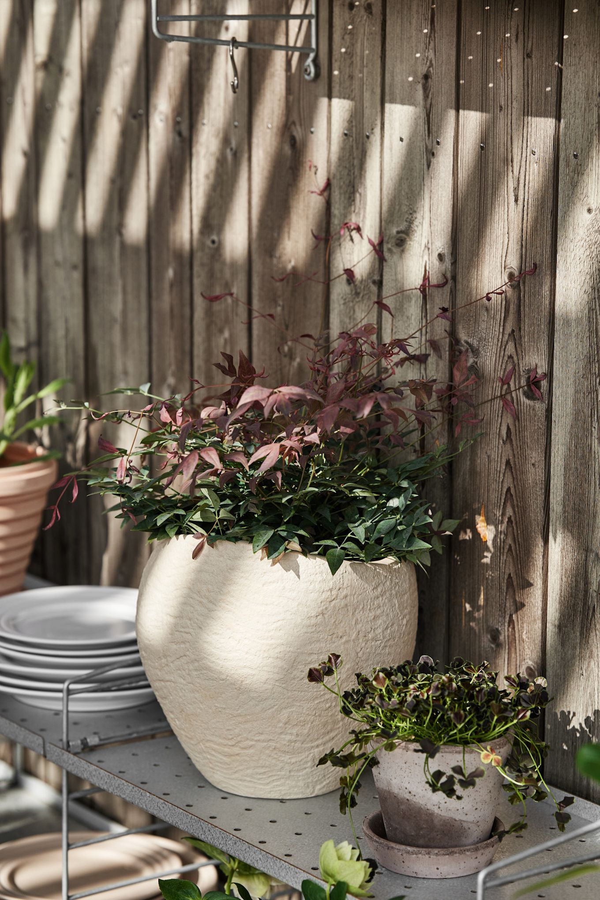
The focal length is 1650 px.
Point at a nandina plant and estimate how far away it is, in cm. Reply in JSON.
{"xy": [300, 444], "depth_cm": 168.3}
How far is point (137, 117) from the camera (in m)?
2.39
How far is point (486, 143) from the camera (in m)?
1.82
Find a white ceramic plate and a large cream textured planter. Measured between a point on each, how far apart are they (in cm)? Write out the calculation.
White ceramic plate: pixel (83, 699), depth ≈ 204.8 cm
Large cream textured planter: pixel (264, 655), depth ≈ 171.8 cm
Offset across the image ≈ 25.0 cm
Depth offset = 204.8 − 171.8 = 33.0 cm
Total distance = √(offset across the image² + depth offset²) = √(25.0² + 33.0²) = 41.4 cm
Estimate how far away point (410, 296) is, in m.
1.93
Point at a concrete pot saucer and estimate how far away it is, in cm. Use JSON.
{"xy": [427, 854], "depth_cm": 162.5}
